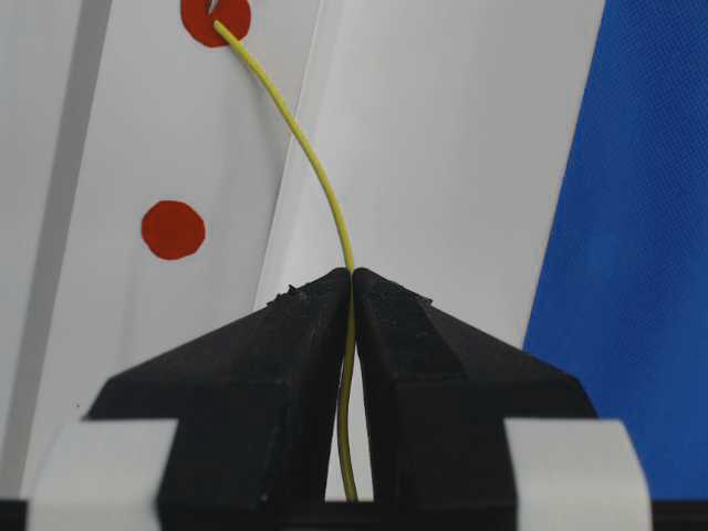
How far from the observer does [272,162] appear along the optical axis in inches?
7.68

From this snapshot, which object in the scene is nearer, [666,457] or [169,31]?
[169,31]

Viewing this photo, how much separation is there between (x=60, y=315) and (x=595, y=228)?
6.59 inches

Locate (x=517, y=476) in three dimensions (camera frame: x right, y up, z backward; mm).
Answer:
(16, -20, -64)

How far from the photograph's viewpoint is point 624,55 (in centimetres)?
22.3

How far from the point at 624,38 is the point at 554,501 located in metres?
0.198

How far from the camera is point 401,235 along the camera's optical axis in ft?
0.730

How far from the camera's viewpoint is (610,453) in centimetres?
6.6

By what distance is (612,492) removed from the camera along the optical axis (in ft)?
0.206

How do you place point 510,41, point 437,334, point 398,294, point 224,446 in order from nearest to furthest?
point 224,446 → point 437,334 → point 398,294 → point 510,41

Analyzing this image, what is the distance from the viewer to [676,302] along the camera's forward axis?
9.18 inches

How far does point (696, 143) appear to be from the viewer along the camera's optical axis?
0.745 ft

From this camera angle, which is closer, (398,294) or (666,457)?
(398,294)

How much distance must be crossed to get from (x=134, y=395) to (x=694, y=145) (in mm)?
211

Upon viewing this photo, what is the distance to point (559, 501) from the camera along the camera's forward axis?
0.205ft

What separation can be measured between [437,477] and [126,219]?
0.491 feet

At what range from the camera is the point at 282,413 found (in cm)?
7.2

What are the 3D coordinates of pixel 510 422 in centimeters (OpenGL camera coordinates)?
(1.7, -1.6, -7.1)

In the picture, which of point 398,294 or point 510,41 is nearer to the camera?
point 398,294

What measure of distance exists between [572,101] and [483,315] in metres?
0.074

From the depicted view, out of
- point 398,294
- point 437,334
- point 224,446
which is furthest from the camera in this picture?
point 398,294

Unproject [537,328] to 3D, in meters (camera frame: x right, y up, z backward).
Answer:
(0.065, -0.022, -0.232)

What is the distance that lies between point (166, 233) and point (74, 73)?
59mm
